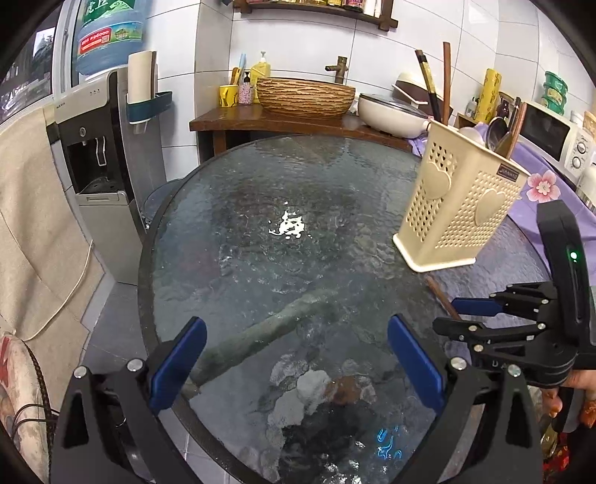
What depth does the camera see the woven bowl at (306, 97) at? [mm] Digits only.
628

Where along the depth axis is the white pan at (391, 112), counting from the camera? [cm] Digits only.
62.9

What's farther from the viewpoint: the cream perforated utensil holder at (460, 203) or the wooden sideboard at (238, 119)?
wooden sideboard

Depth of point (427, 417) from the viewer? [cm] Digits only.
12.3

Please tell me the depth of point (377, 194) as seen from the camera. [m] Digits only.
0.361

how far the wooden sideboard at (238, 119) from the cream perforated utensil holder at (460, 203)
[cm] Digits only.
72.3

